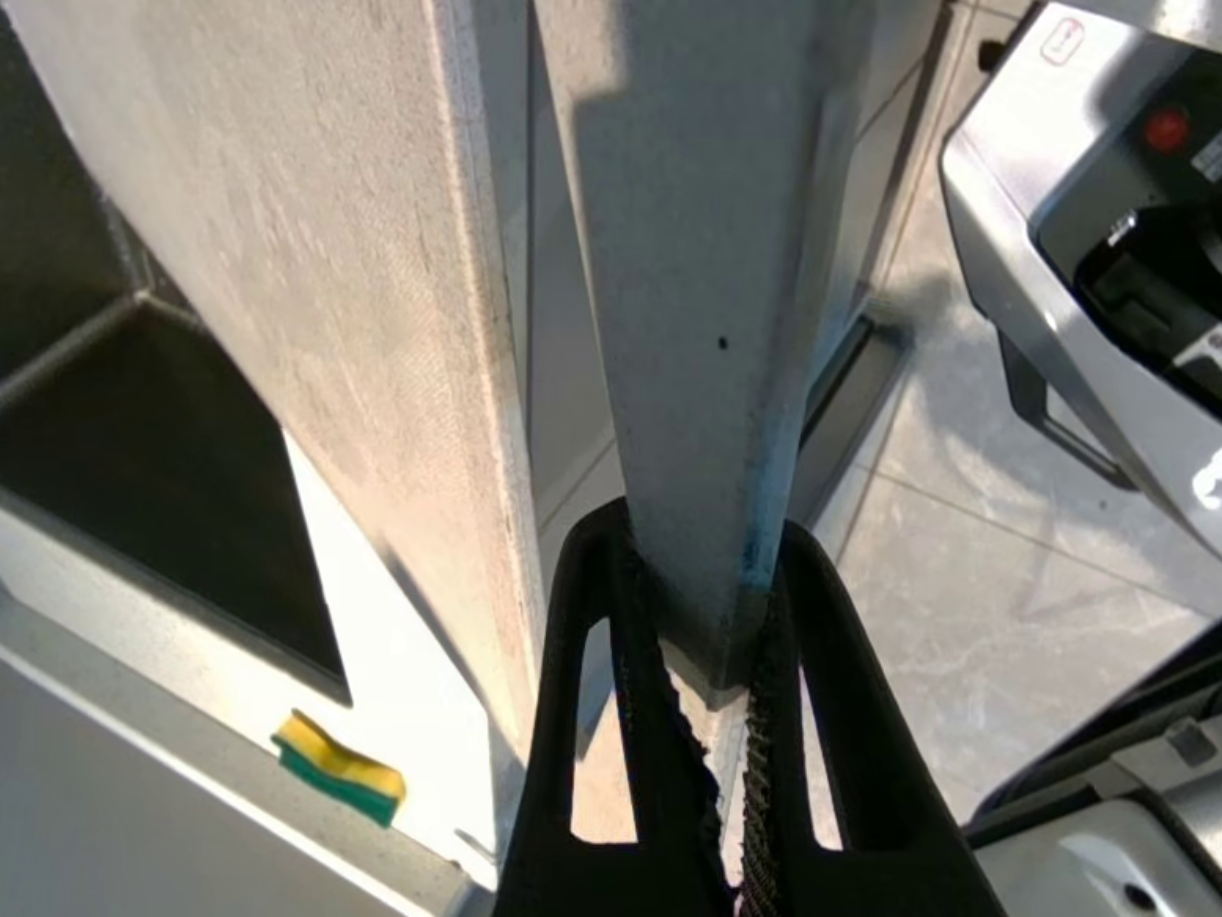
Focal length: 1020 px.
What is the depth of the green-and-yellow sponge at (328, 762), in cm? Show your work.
Real size ≈ 9.9 cm
Edges: (277, 732), (399, 804)
Apparent size = sqrt((399 - 277)^2 + (804 - 732)^2) = 142 px
Depth = focal length * real size / apparent size = 1020 * 9.9 / 142 = 71.1 cm
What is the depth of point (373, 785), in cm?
69.6
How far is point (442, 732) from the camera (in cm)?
59.8
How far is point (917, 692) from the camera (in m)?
1.838
